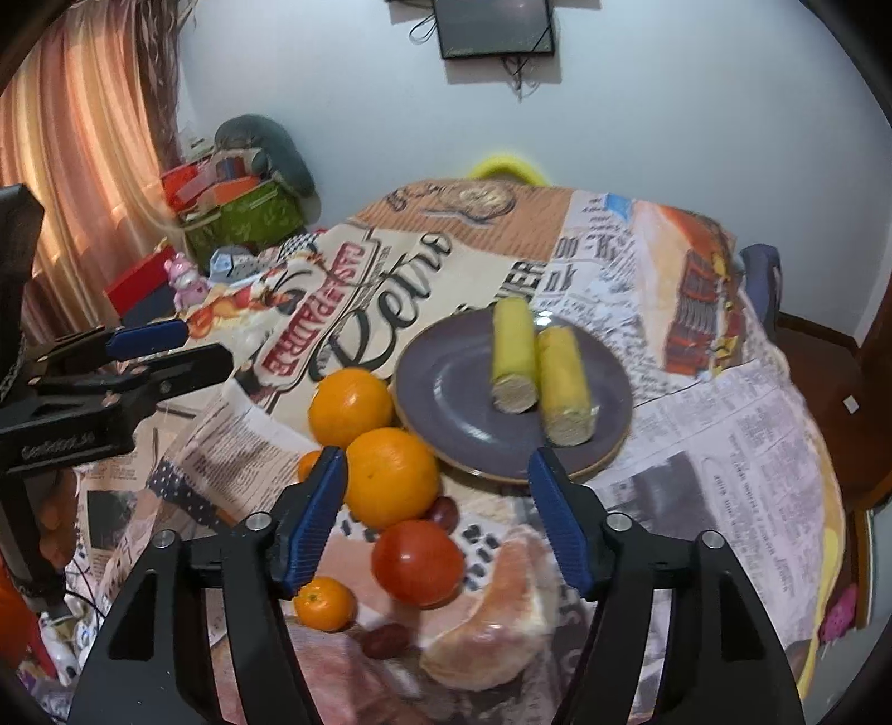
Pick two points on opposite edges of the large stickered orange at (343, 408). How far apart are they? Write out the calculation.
Actual span ~ 6.2 cm
Endpoints: (310, 427), (385, 384)
Span in the image = sqrt((385 - 310)**2 + (427 - 384)**2) = 86 px
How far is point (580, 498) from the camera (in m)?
0.081
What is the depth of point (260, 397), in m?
0.304
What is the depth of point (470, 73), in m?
0.887
